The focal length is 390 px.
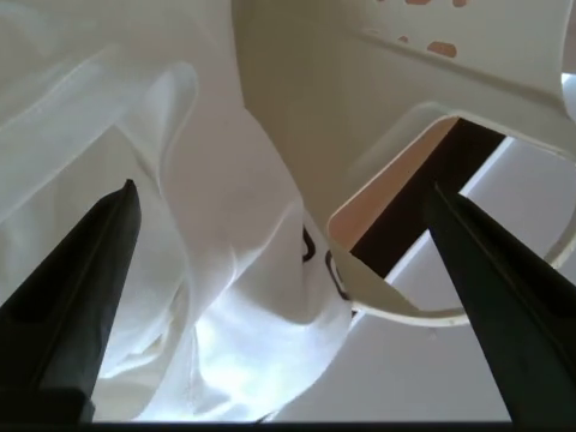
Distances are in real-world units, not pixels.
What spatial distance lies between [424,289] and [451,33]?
18.69 inches

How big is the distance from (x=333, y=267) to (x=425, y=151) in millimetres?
634

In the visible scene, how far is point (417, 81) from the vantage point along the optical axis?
0.273m

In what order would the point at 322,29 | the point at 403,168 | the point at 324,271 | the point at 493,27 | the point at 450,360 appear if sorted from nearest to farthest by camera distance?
1. the point at 324,271
2. the point at 493,27
3. the point at 322,29
4. the point at 450,360
5. the point at 403,168

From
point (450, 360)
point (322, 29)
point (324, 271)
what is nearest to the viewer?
point (324, 271)

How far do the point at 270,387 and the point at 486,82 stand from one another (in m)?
0.220

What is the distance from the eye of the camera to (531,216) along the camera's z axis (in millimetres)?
606

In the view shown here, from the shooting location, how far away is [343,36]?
1.035 ft

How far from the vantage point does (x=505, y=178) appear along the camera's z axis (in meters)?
0.658

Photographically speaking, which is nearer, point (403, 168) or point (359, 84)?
point (359, 84)

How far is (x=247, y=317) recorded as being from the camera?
0.174 m

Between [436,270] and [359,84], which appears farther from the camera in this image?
[436,270]

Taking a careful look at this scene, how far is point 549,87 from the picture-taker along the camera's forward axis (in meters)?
0.226

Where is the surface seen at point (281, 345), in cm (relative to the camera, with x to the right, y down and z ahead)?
(-0.3, 6.1, 18.4)

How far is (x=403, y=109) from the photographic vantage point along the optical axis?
273mm

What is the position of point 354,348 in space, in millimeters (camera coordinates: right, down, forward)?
(113, 228, 676)

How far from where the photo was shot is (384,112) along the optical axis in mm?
277

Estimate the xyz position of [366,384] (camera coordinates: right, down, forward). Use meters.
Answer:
(0.127, 0.274, 0.639)

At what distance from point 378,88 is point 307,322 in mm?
183

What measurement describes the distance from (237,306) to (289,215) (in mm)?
49

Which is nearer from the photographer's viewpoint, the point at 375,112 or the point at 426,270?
the point at 375,112

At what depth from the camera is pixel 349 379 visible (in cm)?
65.9

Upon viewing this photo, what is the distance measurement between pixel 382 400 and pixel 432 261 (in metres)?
0.238
